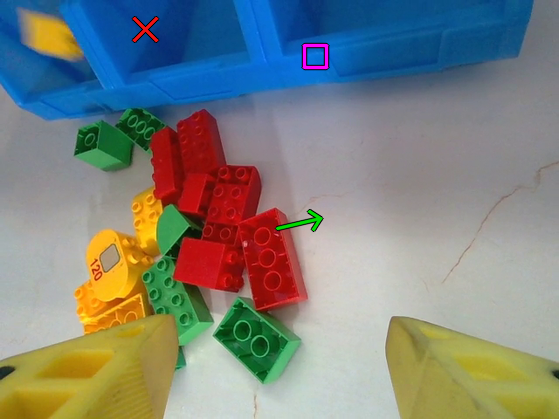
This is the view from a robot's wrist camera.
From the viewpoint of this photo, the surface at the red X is 316 millimeters away.
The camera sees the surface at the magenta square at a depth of 228 millimeters.
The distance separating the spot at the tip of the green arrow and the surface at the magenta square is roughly 111 millimeters.
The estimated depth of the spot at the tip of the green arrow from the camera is 248 millimeters.
